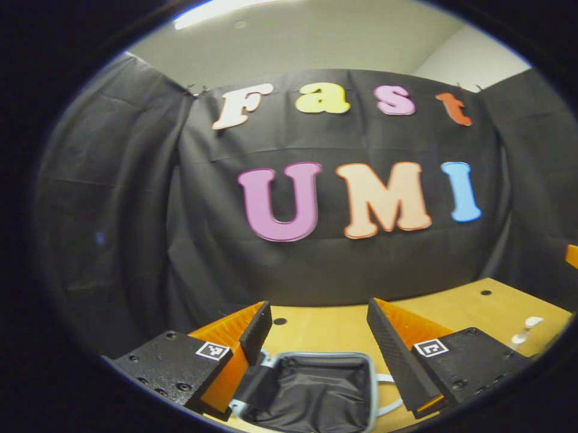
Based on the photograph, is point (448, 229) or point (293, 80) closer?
point (448, 229)

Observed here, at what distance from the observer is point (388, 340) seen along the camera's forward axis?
70 millimetres

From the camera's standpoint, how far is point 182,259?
2.729 ft

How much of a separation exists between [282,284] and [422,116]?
44.32 inches

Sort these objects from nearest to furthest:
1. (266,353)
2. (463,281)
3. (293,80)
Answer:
(266,353) → (463,281) → (293,80)

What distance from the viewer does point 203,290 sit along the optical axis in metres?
0.83

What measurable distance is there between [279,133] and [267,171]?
20.4 cm

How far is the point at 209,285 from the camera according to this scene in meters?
0.84

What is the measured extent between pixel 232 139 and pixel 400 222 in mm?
832

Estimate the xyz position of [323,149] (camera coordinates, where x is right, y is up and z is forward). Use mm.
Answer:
(130, 308, 723)

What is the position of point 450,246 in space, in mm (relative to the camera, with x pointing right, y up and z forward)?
(679, -144, 596)

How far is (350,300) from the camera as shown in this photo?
0.73 m

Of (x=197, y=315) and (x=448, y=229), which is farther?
(x=197, y=315)

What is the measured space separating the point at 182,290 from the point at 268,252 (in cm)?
52.0

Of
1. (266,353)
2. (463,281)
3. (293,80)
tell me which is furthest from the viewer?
(293,80)

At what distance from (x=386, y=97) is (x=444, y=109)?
333 millimetres

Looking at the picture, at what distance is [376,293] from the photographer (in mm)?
696

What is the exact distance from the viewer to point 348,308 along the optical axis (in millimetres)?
634

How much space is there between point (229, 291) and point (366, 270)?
2.102ft

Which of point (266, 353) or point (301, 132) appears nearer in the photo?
point (266, 353)

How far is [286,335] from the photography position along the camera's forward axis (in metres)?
0.51

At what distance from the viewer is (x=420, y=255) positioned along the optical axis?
0.63 m

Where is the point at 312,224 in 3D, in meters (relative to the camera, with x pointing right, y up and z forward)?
(0.086, -0.035, 0.716)
